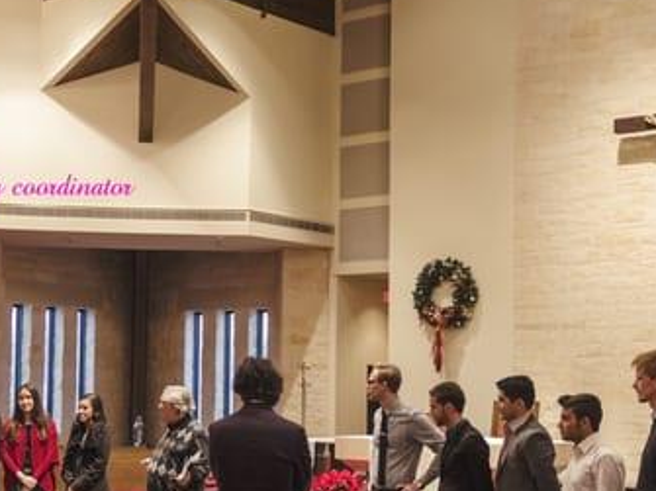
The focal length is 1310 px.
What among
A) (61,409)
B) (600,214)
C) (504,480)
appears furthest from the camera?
(61,409)

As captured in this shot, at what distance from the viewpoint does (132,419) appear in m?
18.4

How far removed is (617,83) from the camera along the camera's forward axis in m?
14.2

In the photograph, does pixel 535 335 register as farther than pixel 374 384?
Yes

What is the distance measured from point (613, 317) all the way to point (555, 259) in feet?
3.14

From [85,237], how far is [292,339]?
9.55 ft

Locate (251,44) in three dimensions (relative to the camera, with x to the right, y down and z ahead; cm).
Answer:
(-89, -235, 1527)

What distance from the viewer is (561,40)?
14.6 metres

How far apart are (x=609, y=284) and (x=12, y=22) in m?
7.27

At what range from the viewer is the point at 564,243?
14.4 m

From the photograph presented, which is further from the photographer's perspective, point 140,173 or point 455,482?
point 140,173

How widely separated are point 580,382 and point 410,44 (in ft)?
14.7

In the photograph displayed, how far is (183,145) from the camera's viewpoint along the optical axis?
15100mm

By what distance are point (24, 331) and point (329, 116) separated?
511 cm

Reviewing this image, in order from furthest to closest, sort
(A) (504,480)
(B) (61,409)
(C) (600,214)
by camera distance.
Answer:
1. (B) (61,409)
2. (C) (600,214)
3. (A) (504,480)

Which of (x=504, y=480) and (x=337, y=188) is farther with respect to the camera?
(x=337, y=188)

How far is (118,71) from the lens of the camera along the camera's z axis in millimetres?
15127

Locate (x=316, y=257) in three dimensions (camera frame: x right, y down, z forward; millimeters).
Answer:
(-148, 147, 16340)

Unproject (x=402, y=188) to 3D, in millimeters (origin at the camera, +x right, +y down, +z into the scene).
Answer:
(877, -670, 15589)

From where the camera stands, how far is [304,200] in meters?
15.9

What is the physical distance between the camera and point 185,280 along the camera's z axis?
18.4 m

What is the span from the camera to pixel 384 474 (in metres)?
5.86

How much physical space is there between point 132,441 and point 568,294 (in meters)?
6.98
